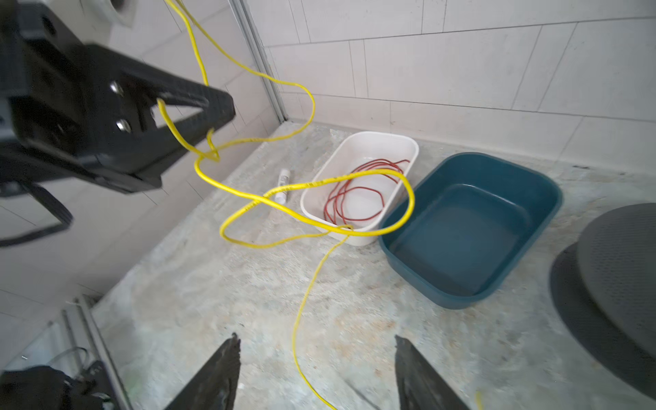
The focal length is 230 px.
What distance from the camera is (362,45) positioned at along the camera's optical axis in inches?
20.02

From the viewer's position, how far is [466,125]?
1.614ft

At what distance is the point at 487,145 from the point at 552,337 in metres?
0.361

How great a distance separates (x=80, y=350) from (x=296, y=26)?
81.6 cm

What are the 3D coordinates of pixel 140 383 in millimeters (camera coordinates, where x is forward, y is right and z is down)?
(389, -297, 257)

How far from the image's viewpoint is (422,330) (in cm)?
32.4

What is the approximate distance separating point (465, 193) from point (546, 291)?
18.2 centimetres

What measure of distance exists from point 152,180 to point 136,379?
40.6cm

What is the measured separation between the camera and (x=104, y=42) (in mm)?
169

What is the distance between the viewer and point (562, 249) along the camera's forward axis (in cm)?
33.6

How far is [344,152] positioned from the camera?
20.44 inches

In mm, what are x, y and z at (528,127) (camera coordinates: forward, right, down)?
(430, 395, -163)

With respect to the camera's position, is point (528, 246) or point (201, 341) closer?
point (528, 246)

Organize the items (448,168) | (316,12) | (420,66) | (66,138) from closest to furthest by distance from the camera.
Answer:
(66,138) → (448,168) → (420,66) → (316,12)

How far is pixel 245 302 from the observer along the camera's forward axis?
0.422 metres

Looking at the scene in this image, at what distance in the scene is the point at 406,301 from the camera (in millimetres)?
352

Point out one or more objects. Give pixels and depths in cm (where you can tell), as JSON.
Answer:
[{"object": "small white cylinder", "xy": [282, 181]}, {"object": "white tub", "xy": [382, 137], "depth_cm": 50.2}, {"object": "blue tub", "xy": [461, 231], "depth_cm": 38.8}]

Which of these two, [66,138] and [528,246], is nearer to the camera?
[66,138]
